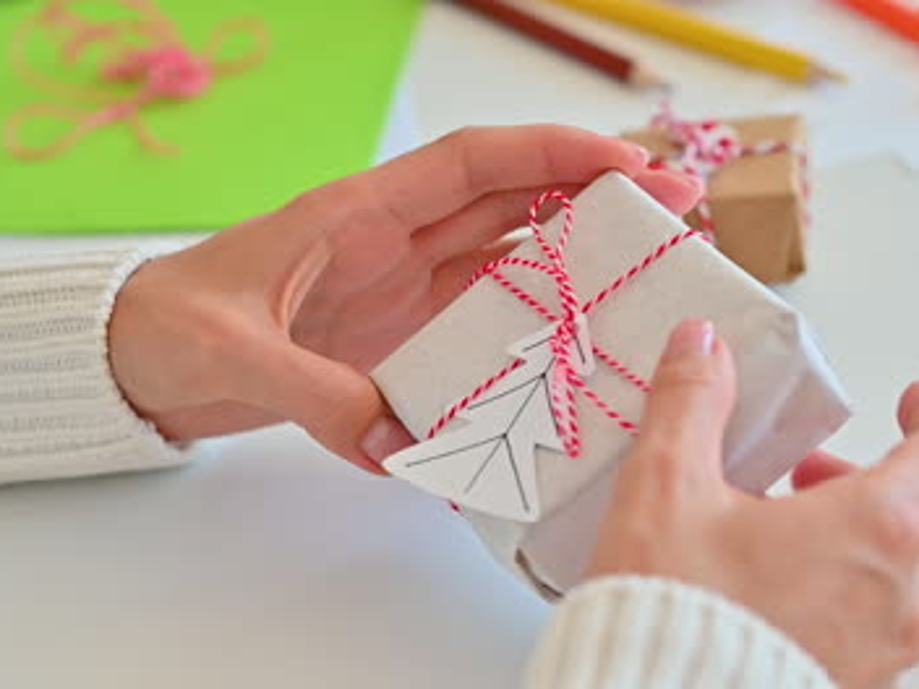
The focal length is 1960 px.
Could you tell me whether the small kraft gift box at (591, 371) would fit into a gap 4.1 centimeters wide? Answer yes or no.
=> No
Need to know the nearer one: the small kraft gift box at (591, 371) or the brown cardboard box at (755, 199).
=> The small kraft gift box
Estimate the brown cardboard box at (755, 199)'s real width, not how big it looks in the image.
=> Roughly 6 centimeters
